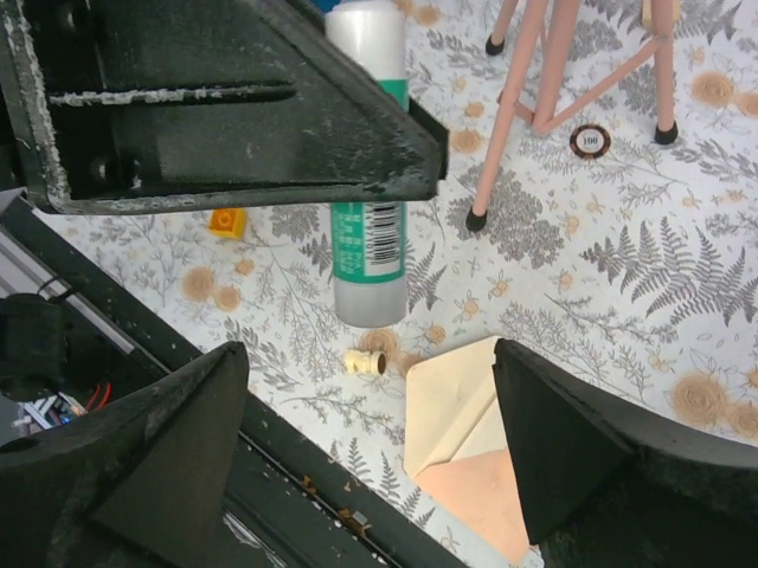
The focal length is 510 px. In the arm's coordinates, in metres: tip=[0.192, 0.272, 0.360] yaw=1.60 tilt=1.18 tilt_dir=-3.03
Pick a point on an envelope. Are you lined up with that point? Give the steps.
Envelope: pixel (456, 462)
Going straight down, the gripper lands at: (369, 352)
Offset right in the image ≈ 0.007 m
Offset up in the image ≈ -0.040 m
Image right, in the arm's axes = (cos(yaw), sin(yaw)) = (cos(1.60), sin(1.60)) = (-0.029, 1.000)
Image up, in the arm's axes = (-sin(yaw), cos(yaw)) = (-1.000, -0.029)
Move = offset right * image right + offset up * image up = 0.007 * (-0.029, 1.000) + (-0.040) * (-1.000, -0.029) = (0.040, 0.008) m
Target = tip + move = (0.192, 0.272) + (0.040, 0.008) = (0.232, 0.280) m
Length of the move = sqrt(0.040^2 + 0.008^2) = 0.041 m
Lined up (within 0.02 m)? 0.041 >= 0.02, so no
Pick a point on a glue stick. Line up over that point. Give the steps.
Glue stick: pixel (365, 23)
Going straight down, the gripper lands at: (369, 352)
Offset right in the image ≈ 0.013 m
Offset up in the image ≈ 0.059 m
Image right, in the arm's axes = (cos(yaw), sin(yaw)) = (cos(1.60), sin(1.60)) = (-0.029, 1.000)
Image up, in the arm's axes = (-sin(yaw), cos(yaw)) = (-1.000, -0.029)
Move = offset right * image right + offset up * image up = 0.013 * (-0.029, 1.000) + 0.059 * (-1.000, -0.029) = (-0.059, 0.011) m
Target = tip + move = (0.192, 0.272) + (-0.059, 0.011) = (0.133, 0.283) m
Length of the move = sqrt((-0.059)^2 + 0.011^2) = 0.060 m
Lined up before moving (within 0.02 m)? 0.060 >= 0.02, so no
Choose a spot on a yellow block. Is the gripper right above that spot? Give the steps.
Yellow block: pixel (225, 227)
Going straight down, the gripper lands at: (369, 352)
Offset right in the image ≈ -0.228 m
Offset up in the image ≈ 0.202 m
Image right, in the arm's axes = (cos(yaw), sin(yaw)) = (cos(1.60), sin(1.60)) = (-0.029, 1.000)
Image up, in the arm's axes = (-sin(yaw), cos(yaw)) = (-1.000, -0.029)
Move = offset right * image right + offset up * image up = -0.228 * (-0.029, 1.000) + 0.202 * (-1.000, -0.029) = (-0.195, -0.234) m
Target = tip + move = (0.192, 0.272) + (-0.195, -0.234) = (-0.003, 0.038) m
Length of the move = sqrt((-0.195)^2 + (-0.234)^2) = 0.305 m
Lined up (within 0.02 m)? 0.305 >= 0.02, so no
